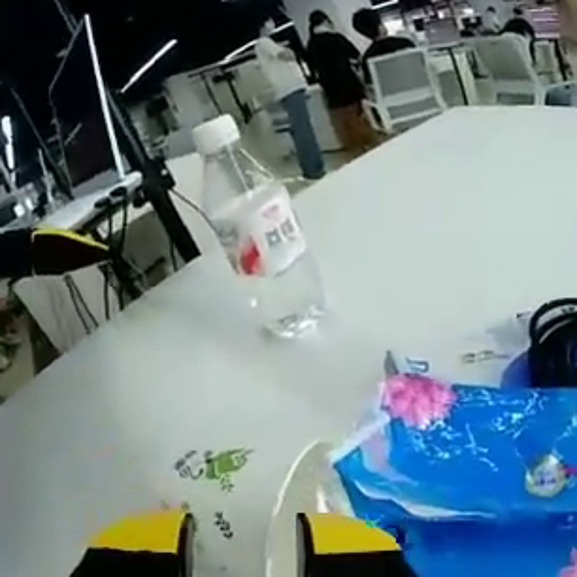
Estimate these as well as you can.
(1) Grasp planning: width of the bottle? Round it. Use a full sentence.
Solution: For the bottle, the width is 6cm.
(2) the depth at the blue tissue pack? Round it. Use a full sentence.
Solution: In this image, the depth of the blue tissue pack is roughly 11cm.
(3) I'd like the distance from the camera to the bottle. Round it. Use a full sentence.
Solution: The z-distance from the camera to the bottle is 25cm.
